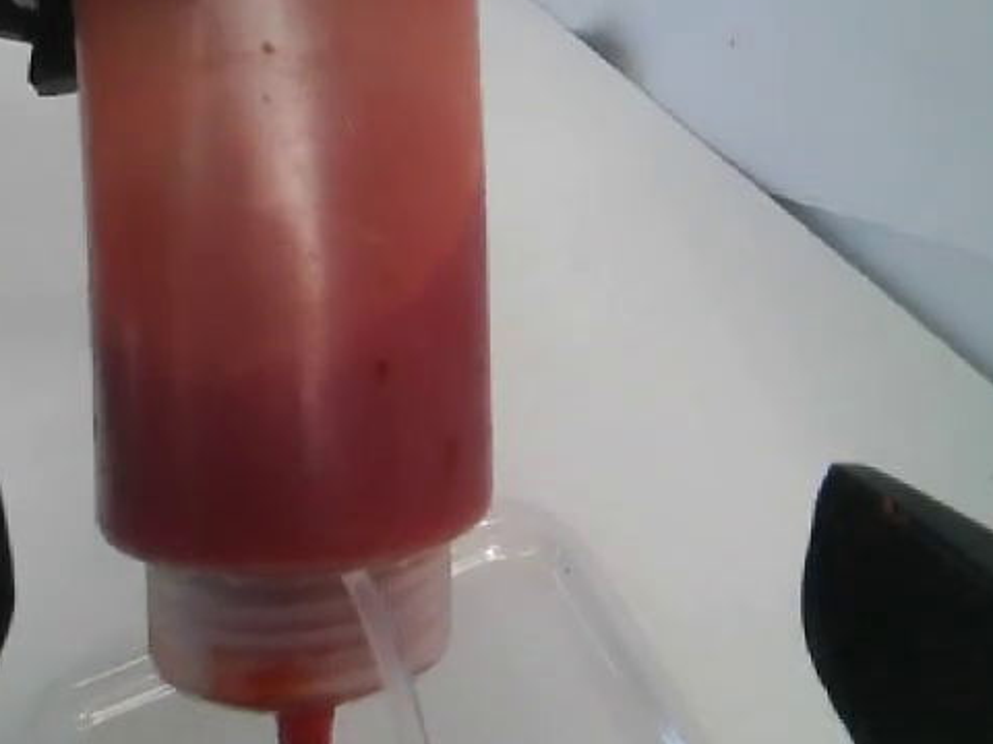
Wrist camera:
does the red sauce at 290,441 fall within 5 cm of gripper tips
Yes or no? Yes
